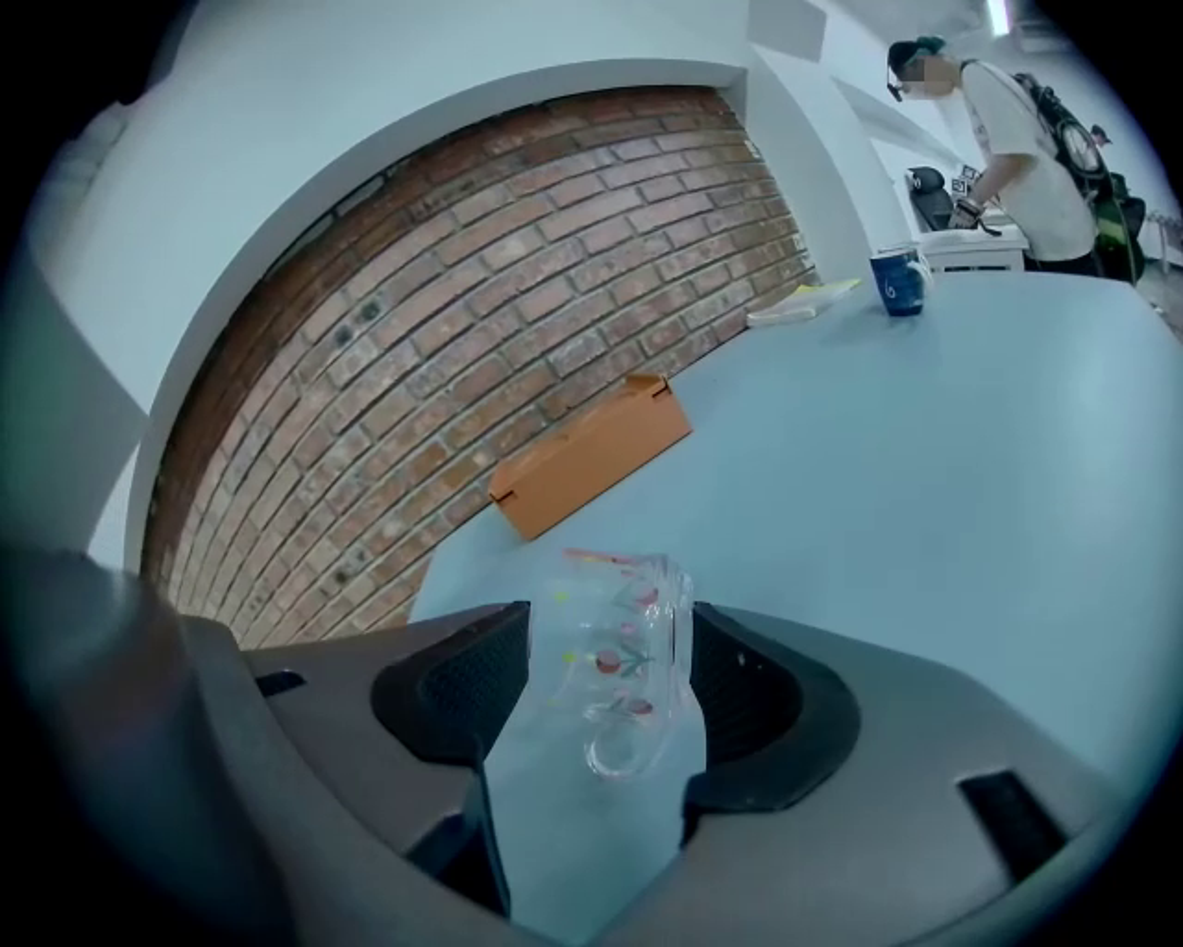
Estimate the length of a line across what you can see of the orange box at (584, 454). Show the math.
Actual span ≈ 23.6 cm
Endpoints: (502, 511), (674, 394)
Span in pixels = √((674 - 502)² + (511 - 394)²) = 208 px
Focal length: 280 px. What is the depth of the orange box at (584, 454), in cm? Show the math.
Depth = focal length × actual span / span in pixels = 280 × 23.6 / 208 = 31.8 cm
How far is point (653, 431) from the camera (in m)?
0.314
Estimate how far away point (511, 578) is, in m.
0.293
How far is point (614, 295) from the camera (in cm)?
50.1
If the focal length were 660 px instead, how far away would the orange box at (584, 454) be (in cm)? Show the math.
Depth = focal length × actual span / span in pixels = 660 × 23.6 / 208 = 74.9 cm
